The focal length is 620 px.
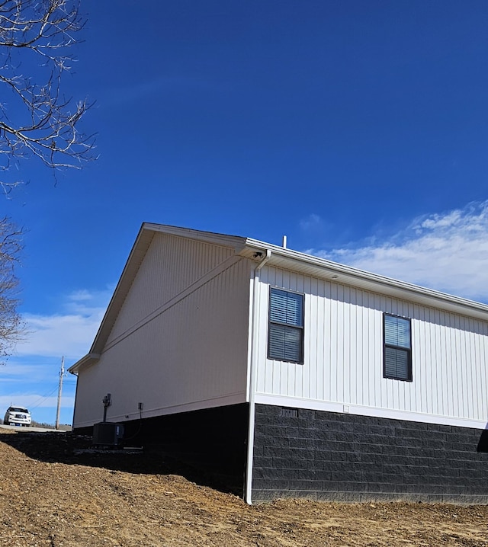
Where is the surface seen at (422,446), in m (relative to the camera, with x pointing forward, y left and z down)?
(12.35, -3.56, 3.46)

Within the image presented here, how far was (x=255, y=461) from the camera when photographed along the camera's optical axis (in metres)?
9.98

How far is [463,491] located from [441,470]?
0.84 meters

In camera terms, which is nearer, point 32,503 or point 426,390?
point 32,503

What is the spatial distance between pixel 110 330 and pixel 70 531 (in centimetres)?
1434

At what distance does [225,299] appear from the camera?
11734mm

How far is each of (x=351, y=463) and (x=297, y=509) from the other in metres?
1.81

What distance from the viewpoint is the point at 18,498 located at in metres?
8.03

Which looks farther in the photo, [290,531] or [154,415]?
[154,415]

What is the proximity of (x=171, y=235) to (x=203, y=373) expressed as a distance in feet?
15.0

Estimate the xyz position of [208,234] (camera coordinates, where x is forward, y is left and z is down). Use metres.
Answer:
(12.44, 0.71, -0.79)

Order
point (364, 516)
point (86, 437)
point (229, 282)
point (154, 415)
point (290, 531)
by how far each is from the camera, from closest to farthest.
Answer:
point (290, 531) → point (364, 516) → point (229, 282) → point (154, 415) → point (86, 437)

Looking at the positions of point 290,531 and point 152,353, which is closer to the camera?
point 290,531

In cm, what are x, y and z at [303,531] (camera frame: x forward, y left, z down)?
(805, -77, 337)

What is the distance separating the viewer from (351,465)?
440 inches

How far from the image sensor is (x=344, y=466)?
11.1 metres

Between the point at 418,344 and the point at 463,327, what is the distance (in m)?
1.71

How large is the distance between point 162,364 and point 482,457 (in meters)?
7.51

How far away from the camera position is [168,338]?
577 inches

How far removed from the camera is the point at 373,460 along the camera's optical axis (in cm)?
1150

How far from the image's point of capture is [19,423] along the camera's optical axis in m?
35.7

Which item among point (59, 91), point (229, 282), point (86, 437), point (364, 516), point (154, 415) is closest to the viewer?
point (59, 91)

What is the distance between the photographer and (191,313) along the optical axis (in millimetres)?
13492
